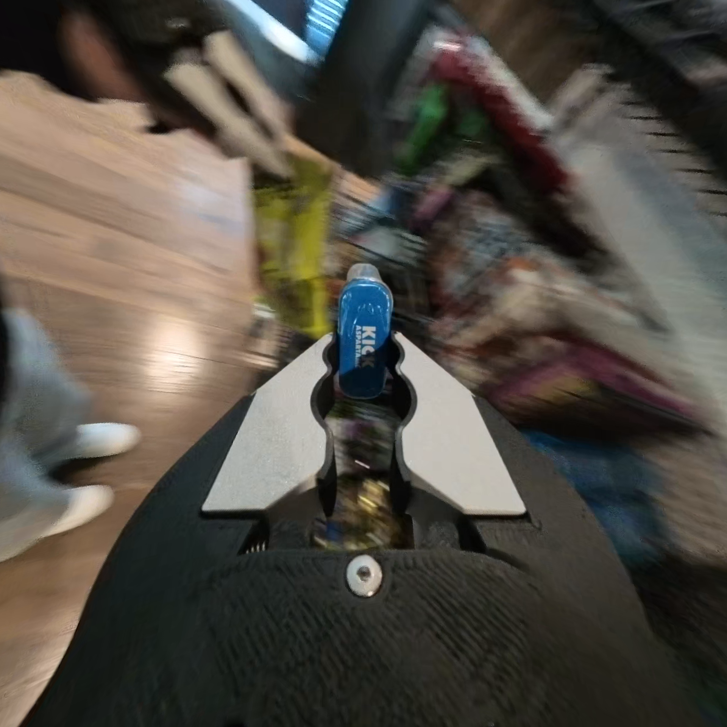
Operator: Am I right that pixel (188,135) is closer to the camera than pixel (497,164), or not?
Robot: No
Operator: Tell me the distance between the camera and pixel (591,527).
Robot: 2.4 in
Operator: For this photo, is pixel (99,397) or pixel (118,283) closer to the camera?
Robot: Pixel (99,397)
Operator: Estimate the camera's range to pixel (660,359).
Robot: 17.1 in
Operator: What's the camera's distance to pixel (682,224)?
Robot: 21.9 in
